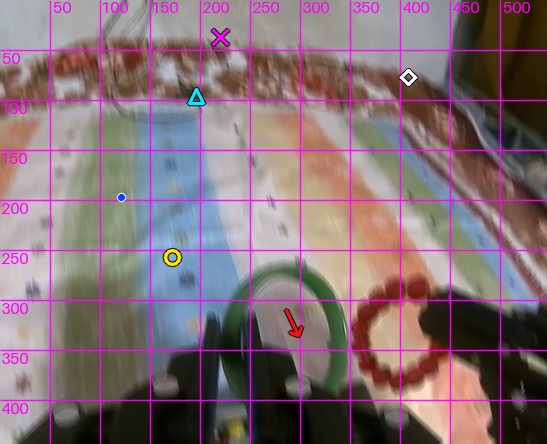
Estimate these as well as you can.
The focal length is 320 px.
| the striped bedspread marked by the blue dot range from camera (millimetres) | 424 |
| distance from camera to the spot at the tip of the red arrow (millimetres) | 334 |
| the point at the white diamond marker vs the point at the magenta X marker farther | point at the white diamond marker |
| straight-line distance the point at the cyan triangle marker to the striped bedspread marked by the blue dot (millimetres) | 397 |
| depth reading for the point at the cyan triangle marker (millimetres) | 714 |
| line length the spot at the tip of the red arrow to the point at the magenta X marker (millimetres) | 900 |
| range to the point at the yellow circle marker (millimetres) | 372 |
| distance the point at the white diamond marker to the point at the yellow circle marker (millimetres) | 1138 |
